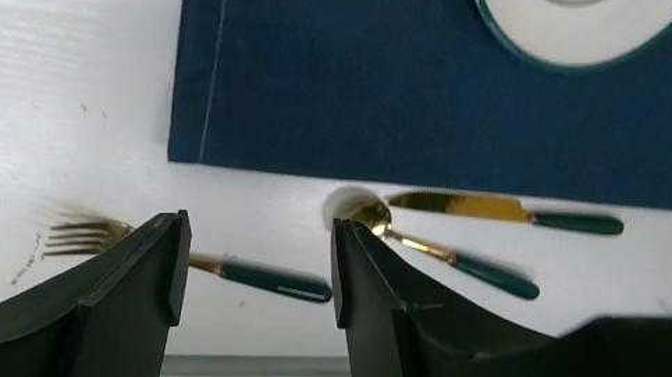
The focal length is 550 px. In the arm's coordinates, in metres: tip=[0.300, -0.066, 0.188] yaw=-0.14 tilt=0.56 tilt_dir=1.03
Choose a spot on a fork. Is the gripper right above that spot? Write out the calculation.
Fork: pixel (88, 238)
Spot straight below the gripper: (196, 89)
Offset right in the image ≈ -0.069 m
Offset up in the image ≈ -0.091 m
Image right, in the arm's axes = (cos(yaw), sin(yaw)) = (cos(-0.14), sin(-0.14)) = (0.990, -0.140)
Image up, in the arm's axes = (-sin(yaw), cos(yaw)) = (0.140, 0.990)
Move = offset right * image right + offset up * image up = -0.069 * (0.990, -0.140) + (-0.091) * (0.140, 0.990) = (-0.081, -0.080) m
Target = tip + move = (0.300, -0.066) + (-0.081, -0.080) = (0.219, -0.146) m
Distance to move = sqrt((-0.081)^2 + (-0.080)^2) = 0.114 m
Lined up (within 0.02 m)? 0.114 >= 0.02, so no
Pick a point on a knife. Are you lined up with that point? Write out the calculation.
Knife: pixel (425, 201)
Spot straight below the gripper: (196, 89)
Offset right in the image ≈ 0.150 m
Offset up in the image ≈ -0.085 m
Image right, in the arm's axes = (cos(yaw), sin(yaw)) = (cos(-0.14), sin(-0.14)) = (0.990, -0.140)
Image up, in the arm's axes = (-sin(yaw), cos(yaw)) = (0.140, 0.990)
Move = offset right * image right + offset up * image up = 0.150 * (0.990, -0.140) + (-0.085) * (0.140, 0.990) = (0.137, -0.105) m
Target = tip + move = (0.300, -0.066) + (0.137, -0.105) = (0.437, -0.171) m
Distance to move = sqrt(0.137^2 + (-0.105)^2) = 0.173 m
Lined up (within 0.02 m)? 0.173 >= 0.02, so no
